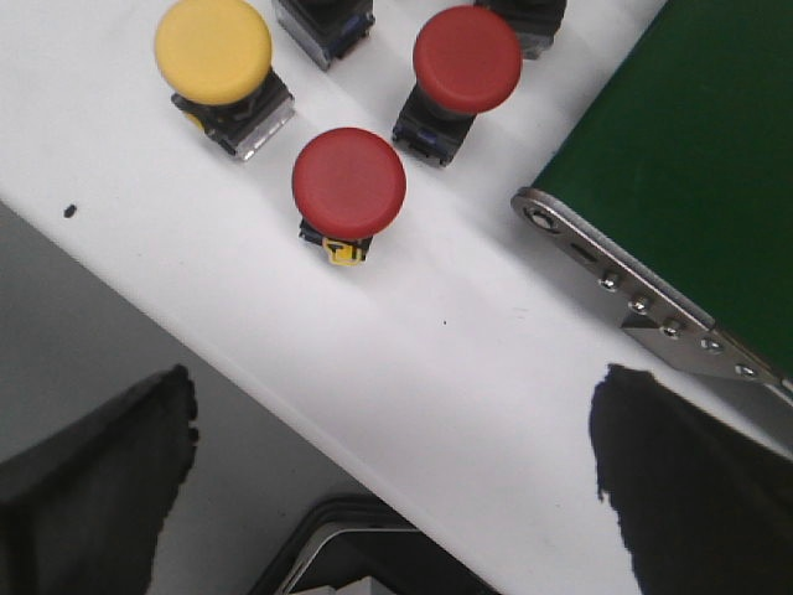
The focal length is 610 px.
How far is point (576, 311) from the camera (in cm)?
28.2
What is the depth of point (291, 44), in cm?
28.1
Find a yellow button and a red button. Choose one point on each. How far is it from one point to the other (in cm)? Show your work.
Yellow button: at (213, 46), depth ≈ 20.0 cm
Red button: at (348, 174), depth ≈ 20.3 cm
Difference in the image plane ≈ 6.0 cm
Depth difference = 20.3 - 20.0 = 0.3 cm
Straight-line distance = √(difference in the image plane² + depth difference²) = √(6.0² + 0.3²) = 6.0 cm
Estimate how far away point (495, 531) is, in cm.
27.0
